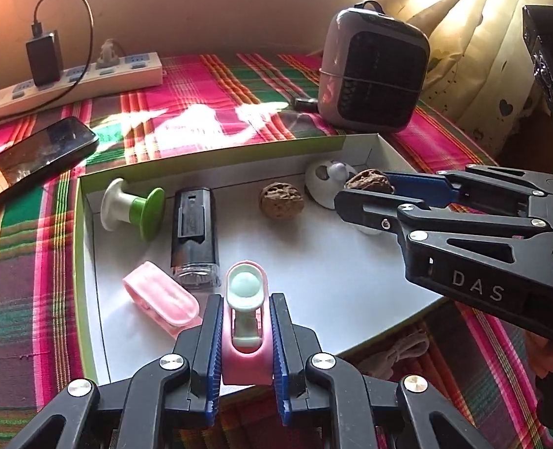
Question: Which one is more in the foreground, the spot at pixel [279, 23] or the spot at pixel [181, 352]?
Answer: The spot at pixel [181, 352].

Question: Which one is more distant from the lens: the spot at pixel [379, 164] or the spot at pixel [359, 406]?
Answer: The spot at pixel [379, 164].

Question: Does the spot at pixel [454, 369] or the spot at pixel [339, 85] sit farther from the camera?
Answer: The spot at pixel [339, 85].

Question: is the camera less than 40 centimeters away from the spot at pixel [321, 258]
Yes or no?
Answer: Yes.

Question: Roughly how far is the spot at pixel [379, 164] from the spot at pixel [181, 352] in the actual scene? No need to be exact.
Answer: 23 centimeters.

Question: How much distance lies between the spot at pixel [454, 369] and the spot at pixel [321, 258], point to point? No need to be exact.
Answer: 12 centimeters.

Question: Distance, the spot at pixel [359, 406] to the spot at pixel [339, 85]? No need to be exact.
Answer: 28 centimeters.

